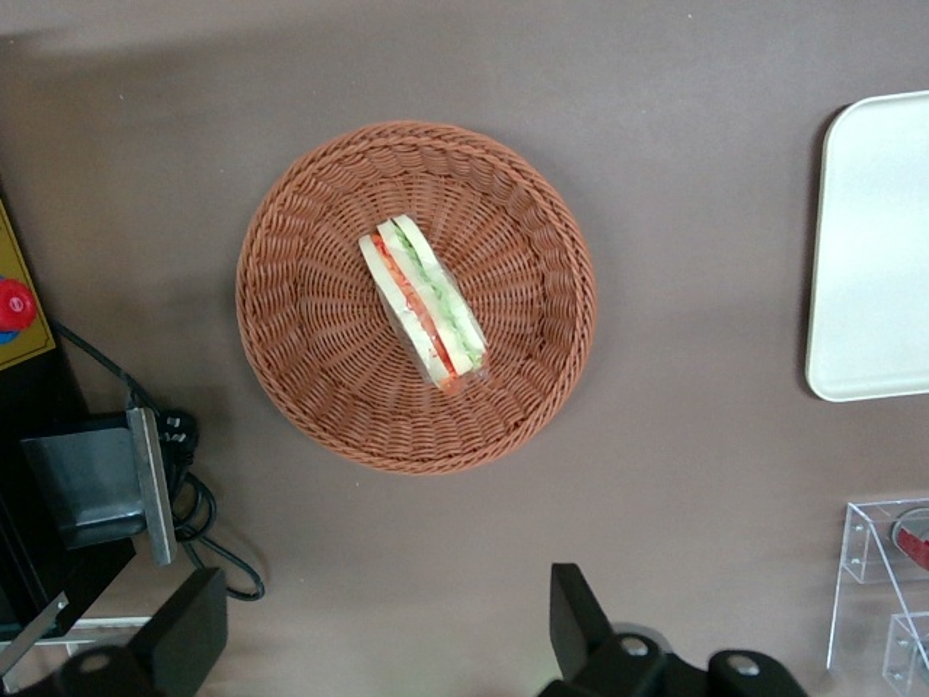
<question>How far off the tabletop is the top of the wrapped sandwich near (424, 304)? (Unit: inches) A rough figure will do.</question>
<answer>Its top is 5 inches up.</answer>
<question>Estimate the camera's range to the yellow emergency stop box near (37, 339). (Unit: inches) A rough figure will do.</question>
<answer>19 inches.</answer>
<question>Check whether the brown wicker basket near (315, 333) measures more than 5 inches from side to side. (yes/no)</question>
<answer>Yes.</answer>
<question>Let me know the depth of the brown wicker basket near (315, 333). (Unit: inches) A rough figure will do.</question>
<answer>Roughly 20 inches from the viewpoint.</answer>
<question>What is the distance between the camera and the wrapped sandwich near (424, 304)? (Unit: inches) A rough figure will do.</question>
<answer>It's about 16 inches away.</answer>
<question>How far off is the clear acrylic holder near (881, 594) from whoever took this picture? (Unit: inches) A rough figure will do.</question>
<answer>The clear acrylic holder near (881, 594) sits about 24 inches away.</answer>
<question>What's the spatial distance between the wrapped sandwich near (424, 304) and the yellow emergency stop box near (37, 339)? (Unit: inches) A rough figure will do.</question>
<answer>Approximately 13 inches.</answer>
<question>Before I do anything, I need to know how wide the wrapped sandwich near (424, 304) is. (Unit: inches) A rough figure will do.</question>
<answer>It's about 2 inches across.</answer>
